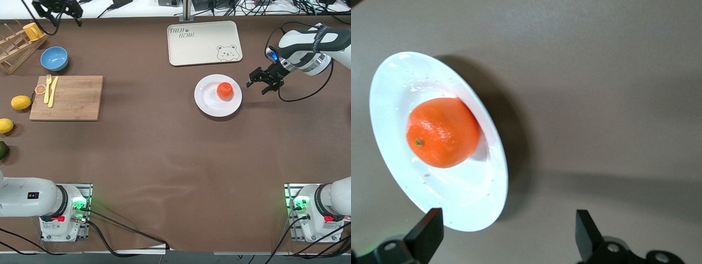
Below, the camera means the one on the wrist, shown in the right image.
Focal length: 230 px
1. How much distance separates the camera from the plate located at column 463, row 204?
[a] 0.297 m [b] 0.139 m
[a] 0.297 m
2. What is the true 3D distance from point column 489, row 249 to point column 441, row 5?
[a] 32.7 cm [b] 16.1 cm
[a] 32.7 cm
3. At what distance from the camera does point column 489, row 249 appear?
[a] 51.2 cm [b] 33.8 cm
[b] 33.8 cm
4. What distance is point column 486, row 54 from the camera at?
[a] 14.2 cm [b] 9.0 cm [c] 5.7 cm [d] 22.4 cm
[d] 22.4 cm
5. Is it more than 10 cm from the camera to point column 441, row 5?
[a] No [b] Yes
[b] Yes
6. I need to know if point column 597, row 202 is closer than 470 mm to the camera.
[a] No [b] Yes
[b] Yes
